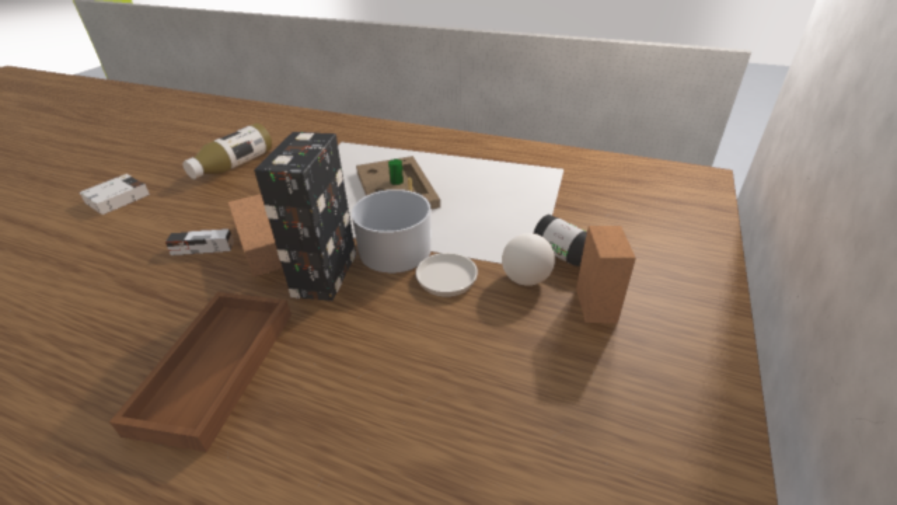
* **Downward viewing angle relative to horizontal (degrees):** 37
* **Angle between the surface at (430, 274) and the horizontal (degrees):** 1
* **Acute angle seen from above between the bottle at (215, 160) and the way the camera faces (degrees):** 33
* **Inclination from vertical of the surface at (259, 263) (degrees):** 0
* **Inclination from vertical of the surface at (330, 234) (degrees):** 0
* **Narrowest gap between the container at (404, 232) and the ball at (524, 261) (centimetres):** 9.5
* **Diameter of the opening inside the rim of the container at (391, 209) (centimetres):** 9.2
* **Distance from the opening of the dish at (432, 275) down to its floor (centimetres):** 0.8
